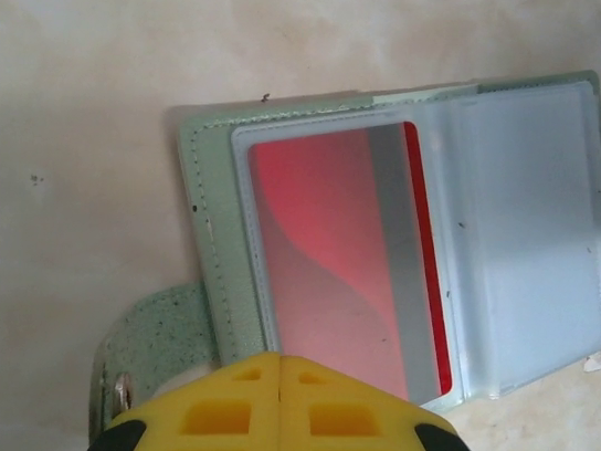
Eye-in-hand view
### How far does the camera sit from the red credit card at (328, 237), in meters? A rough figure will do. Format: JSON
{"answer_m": 0.12}

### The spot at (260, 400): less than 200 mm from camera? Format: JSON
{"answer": true}

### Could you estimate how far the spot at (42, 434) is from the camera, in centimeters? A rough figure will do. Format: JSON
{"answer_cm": 10}

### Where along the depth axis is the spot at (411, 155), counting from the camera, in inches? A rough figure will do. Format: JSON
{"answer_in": 5}

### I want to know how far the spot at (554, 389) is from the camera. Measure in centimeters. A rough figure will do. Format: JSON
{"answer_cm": 17}

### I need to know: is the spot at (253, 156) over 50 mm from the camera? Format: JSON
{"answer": true}

